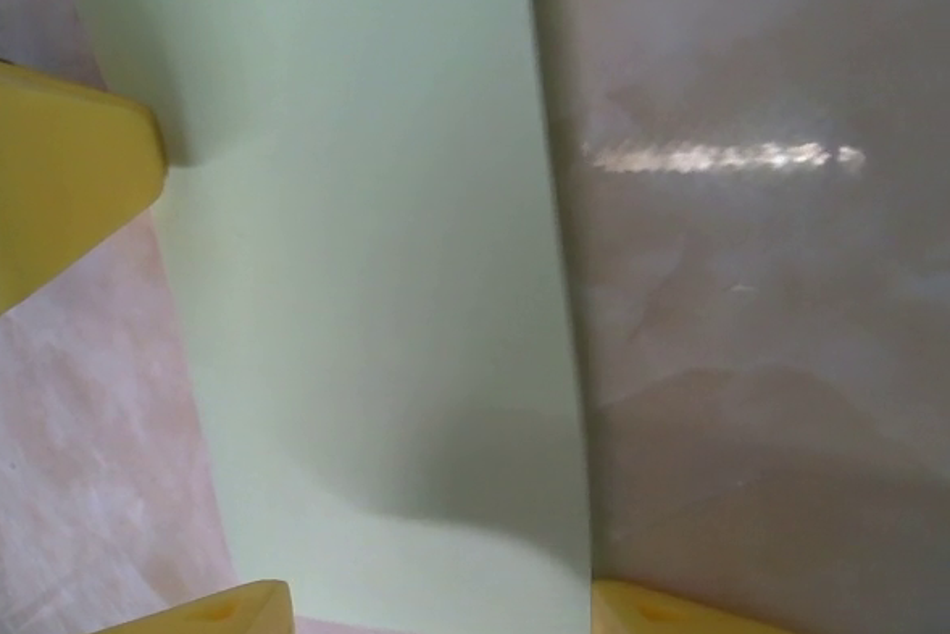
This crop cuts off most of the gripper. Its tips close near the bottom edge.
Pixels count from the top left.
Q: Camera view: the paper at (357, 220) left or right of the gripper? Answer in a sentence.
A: Compared with the jaws, the paper at (357, 220) is off to the left.
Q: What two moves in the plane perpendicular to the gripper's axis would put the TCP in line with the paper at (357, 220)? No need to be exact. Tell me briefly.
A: You'd move 1 cm to the left and 5 cm up.
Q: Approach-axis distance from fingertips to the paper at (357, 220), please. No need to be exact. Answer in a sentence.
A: To be level with the paper at (357, 220), the gripper must still advance 3 cm.
